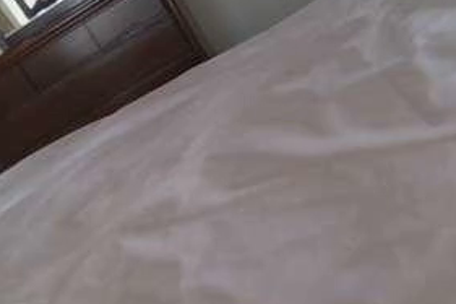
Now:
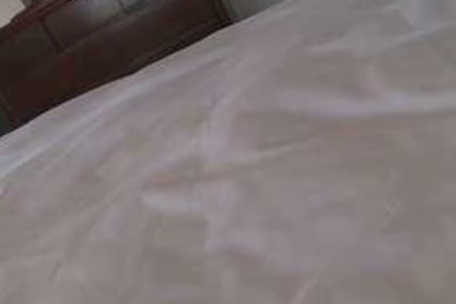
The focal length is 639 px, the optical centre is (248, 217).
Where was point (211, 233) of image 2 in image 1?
[186, 274]
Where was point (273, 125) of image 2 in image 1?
[242, 166]
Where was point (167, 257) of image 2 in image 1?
[146, 300]
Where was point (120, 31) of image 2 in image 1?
[98, 70]
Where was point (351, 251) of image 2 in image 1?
[314, 286]
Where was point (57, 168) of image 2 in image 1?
[39, 214]
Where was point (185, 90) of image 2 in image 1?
[160, 131]
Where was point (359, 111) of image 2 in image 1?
[321, 149]
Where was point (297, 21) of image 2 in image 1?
[265, 58]
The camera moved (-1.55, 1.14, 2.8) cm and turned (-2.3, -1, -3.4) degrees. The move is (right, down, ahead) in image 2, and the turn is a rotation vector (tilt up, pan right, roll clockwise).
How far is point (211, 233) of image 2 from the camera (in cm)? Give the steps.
Match in image 1: (186, 274)
Lens distortion: small
Without the rotation = (186, 274) rotated by (2.3, 1, 3.4) degrees = (195, 245)
Disparity in x = 195 - 211 = -16 px
Pixels from centre = 195 - 248 = -53 px
Depth = (focal length · move right - pixels from centre · move ahead) / disparity = (639 · (-1.55) - (-53) · 2.8) / (-16) = (-990.45 - (-148.4)) / (-16) = -842.05 / (-16) = 52.6 cm
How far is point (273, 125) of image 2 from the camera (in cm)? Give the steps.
Match in image 1: (242, 166)
Lens distortion: small
Without the rotation = (242, 166) rotated by (2.3, 1, 3.4) degrees = (257, 140)
Disparity in x = 257 - 273 = -16 px
Pixels from centre = 257 - 248 = 9 px
Depth = (focal length · move right - pixels from centre · move ahead) / disparity = (639 · (-1.55) - 9 · 2.8) / (-16) = (-990.45 - 25.2) / (-16) = -1015.65 / (-16) = 63.5 cm
